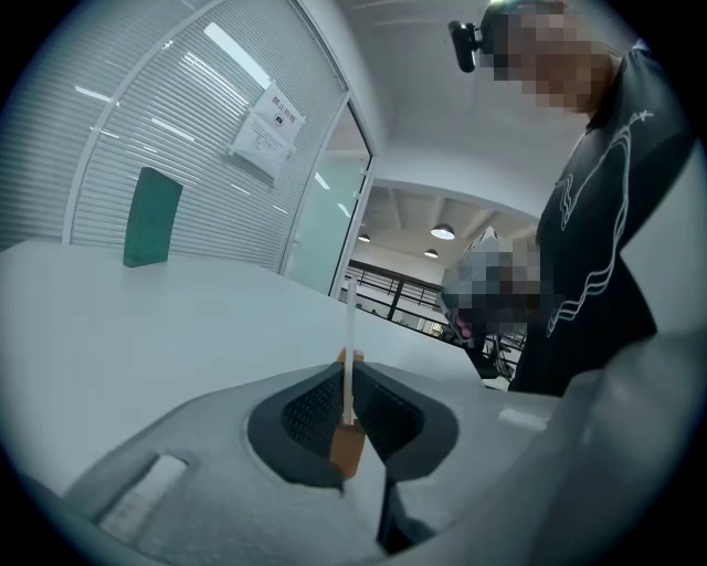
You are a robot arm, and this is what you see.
> How far do you reckon pixel (x=243, y=154) is from pixel (x=356, y=176), in metres? Roughly is fine. Tell me briefly.
1.5 m
> how far is it pixel (x=368, y=171) to pixel (x=252, y=251)
Use metres. Roughly is fine. Tell me briefly.
Best guess: 1.8 m.
> Give the 3D distance separating pixel (x=375, y=200) and pixel (x=211, y=244). Use metres. Roughly is fine. Tell me briefly.
approx 4.8 m
> So how far away from us is pixel (x=243, y=154) in this picture, in metres? Roughly is fine. Answer in a sentence.
It's about 0.6 m away.
> Checking: how far is pixel (x=356, y=176) from my camera right now, in metres? Roughly is fine. Tell me briefly.
Looks like 1.8 m.
> Which is farther from the spot the photo was taken from, pixel (x=211, y=244) or pixel (x=375, y=200)? Answer in a sentence.
Pixel (x=375, y=200) is the farther one.
